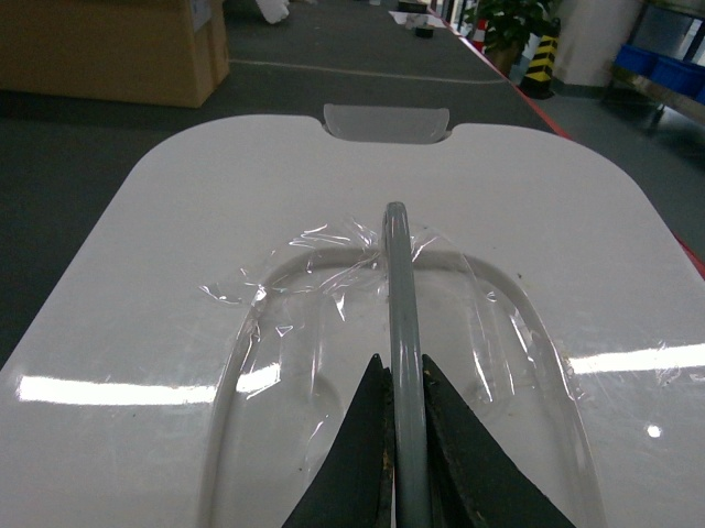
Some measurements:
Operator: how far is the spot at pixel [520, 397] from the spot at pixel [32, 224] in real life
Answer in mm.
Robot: 623 millimetres
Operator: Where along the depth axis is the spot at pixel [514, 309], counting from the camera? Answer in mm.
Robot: 150 millimetres
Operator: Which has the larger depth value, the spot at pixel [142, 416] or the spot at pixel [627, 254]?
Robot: the spot at pixel [627, 254]
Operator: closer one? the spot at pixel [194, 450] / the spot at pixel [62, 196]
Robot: the spot at pixel [194, 450]
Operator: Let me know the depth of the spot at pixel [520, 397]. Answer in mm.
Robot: 127 millimetres
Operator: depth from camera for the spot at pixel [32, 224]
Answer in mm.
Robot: 546 millimetres
